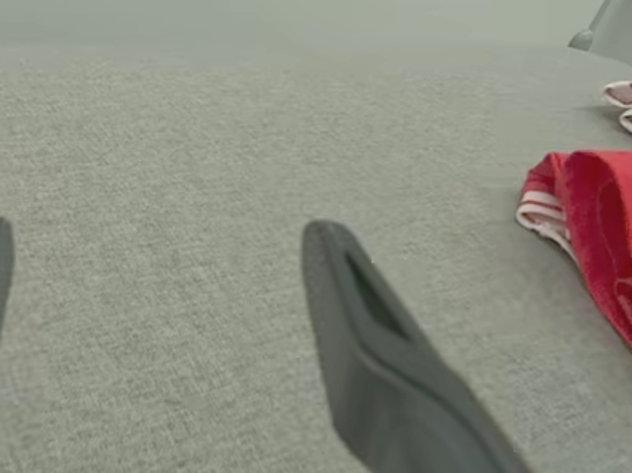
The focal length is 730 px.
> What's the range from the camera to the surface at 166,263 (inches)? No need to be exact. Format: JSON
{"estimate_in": 9}
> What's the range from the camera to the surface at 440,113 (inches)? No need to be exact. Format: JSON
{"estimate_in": 16}
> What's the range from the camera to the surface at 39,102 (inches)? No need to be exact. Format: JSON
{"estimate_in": 11}
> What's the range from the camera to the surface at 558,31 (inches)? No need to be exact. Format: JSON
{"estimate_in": 45}
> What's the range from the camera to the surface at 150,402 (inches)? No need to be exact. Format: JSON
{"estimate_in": 7}
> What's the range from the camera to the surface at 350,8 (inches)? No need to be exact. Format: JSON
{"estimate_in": 34}
